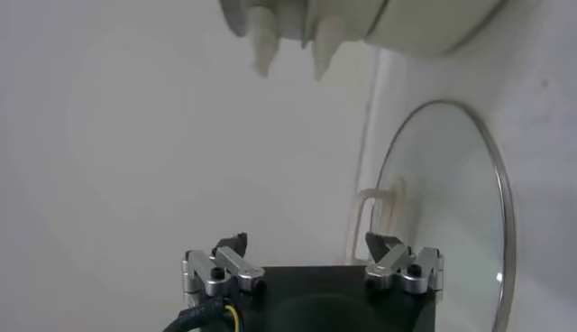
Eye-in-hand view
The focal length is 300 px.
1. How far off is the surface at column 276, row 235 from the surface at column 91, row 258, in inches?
16
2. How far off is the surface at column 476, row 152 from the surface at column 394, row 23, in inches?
5
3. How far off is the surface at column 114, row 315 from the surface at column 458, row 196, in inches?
30
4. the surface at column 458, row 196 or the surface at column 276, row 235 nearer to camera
surface at column 458, row 196
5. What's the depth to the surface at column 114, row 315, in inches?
27
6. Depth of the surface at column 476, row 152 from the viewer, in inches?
9
